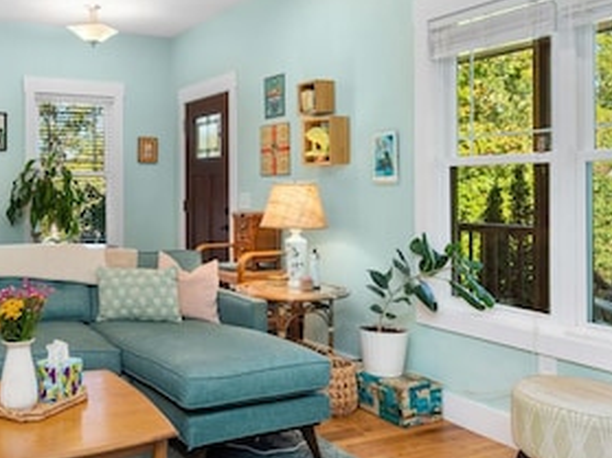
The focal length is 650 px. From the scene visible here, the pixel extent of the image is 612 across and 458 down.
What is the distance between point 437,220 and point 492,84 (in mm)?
761

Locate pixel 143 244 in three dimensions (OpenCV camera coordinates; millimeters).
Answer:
(-1632, 150, 6293)

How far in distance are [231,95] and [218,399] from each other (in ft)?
10.4

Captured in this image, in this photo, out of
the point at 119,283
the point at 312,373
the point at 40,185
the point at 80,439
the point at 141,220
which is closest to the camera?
the point at 80,439

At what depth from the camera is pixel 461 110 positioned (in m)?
3.68

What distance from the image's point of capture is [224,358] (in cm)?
287

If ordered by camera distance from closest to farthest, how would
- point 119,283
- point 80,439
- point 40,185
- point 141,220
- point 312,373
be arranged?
point 80,439 → point 312,373 → point 119,283 → point 40,185 → point 141,220

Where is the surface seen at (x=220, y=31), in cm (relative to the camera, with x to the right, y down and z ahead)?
(-75, -172, 546)

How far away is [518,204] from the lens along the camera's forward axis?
11.4 feet

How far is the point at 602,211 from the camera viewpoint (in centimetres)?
317

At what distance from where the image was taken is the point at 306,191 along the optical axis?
4.05m

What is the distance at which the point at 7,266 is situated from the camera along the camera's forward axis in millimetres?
3469

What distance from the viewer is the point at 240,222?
4754mm

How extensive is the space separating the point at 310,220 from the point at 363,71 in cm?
97

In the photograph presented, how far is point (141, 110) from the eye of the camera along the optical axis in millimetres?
6117

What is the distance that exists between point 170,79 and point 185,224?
1.46m

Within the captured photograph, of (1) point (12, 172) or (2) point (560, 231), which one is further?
(1) point (12, 172)

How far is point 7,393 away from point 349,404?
204 centimetres

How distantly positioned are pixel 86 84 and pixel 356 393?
3.76 metres

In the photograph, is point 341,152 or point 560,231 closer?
point 560,231

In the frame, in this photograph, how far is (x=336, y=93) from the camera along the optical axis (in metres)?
4.25

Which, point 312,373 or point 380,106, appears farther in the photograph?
point 380,106

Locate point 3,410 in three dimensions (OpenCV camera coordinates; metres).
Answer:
(-1.04, 0.63, 2.12)
